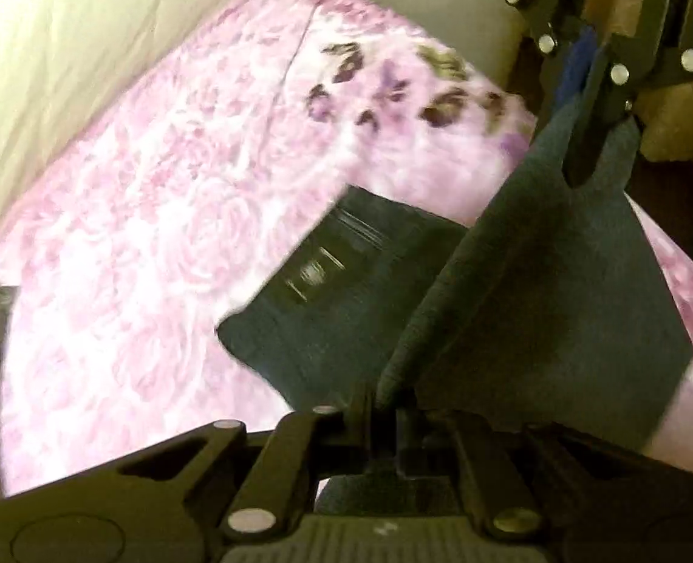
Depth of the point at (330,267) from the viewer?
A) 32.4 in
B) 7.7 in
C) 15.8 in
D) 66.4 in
C
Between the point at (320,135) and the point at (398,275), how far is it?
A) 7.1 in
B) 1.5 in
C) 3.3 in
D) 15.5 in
A
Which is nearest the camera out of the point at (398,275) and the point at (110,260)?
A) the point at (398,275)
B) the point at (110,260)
A
